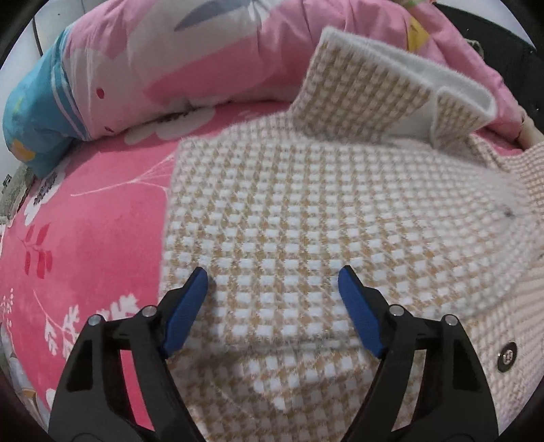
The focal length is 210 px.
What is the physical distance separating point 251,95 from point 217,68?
6.6 cm

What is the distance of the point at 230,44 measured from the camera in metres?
0.175

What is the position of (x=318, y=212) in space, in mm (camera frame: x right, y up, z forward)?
(32, 4, 149)

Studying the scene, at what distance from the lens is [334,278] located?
0.116 m

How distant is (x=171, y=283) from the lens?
0.380 feet

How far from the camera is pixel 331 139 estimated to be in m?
0.195

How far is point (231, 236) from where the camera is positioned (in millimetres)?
135

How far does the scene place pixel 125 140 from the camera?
0.295 meters

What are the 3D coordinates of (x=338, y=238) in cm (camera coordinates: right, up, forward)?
(4.3, -1.4, 13.4)

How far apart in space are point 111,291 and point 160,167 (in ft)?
0.511

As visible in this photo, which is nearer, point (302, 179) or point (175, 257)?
point (175, 257)

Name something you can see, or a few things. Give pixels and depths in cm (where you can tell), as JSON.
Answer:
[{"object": "dark button", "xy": [507, 356]}, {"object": "pink patterned duvet", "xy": [211, 58], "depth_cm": 18.9}, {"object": "tan-and-white checked knit cardigan", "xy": [333, 217], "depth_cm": 14.4}]

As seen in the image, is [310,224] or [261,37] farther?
[261,37]

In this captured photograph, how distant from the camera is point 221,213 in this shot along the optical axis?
14.4 cm

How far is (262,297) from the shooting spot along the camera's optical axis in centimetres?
11.2

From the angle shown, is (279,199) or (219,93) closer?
(279,199)

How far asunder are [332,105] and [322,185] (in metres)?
0.087

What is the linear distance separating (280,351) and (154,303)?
0.099 meters
